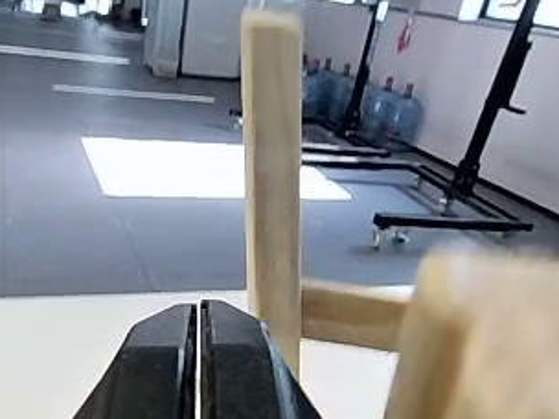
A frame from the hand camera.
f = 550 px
What's the as-the-crow-flies distance from point column 234, row 385 to point column 164, row 359? (Unit: cm)
1 cm

What distance is point column 513, row 414 from the camera at? (Unit: cm)
7 cm

Camera distance of point column 521, row 397? (Unit: cm)
7 cm

